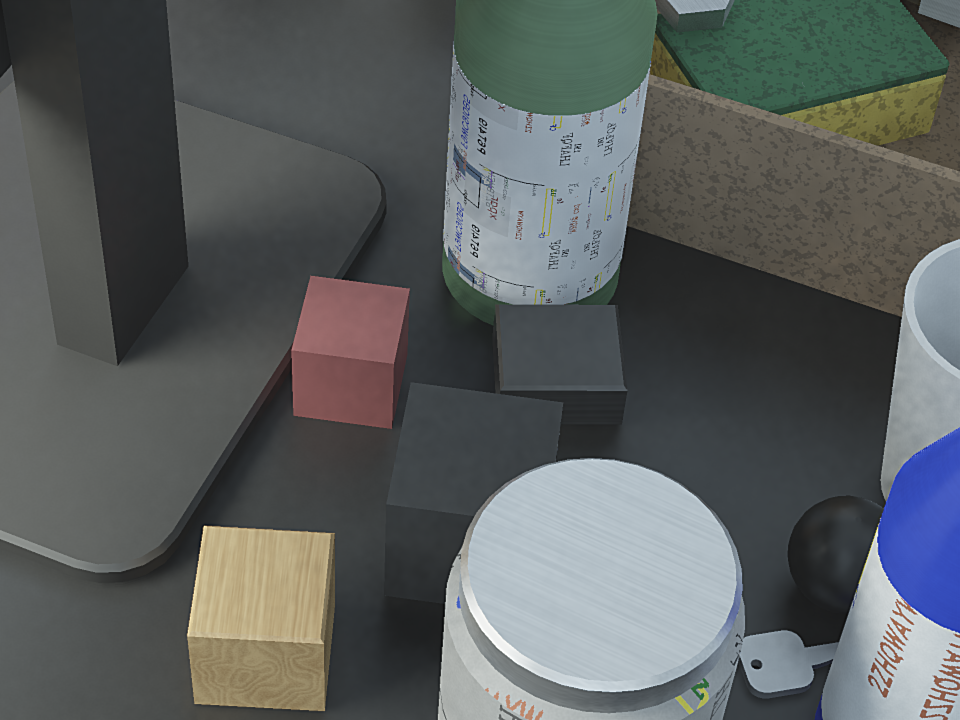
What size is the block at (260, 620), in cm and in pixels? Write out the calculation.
Real span: about 5.7 cm
Edges: (256, 706), (266, 529)
Span in pixels = sqrt((266 - 256)^2 + (706 - 529)^2) = 177 px
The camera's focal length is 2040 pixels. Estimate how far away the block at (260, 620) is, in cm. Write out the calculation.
Distance from the camera = focal length * real span / span in pixels = 2040 * 5.7 / 177 = 65.7 cm
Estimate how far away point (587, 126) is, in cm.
69.6
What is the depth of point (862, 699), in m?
0.62
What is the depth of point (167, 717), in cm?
65.8
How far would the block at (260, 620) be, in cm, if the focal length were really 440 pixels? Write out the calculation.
Distance from the camera = focal length * real span / span in pixels = 440 * 5.7 / 177 = 14.2 cm
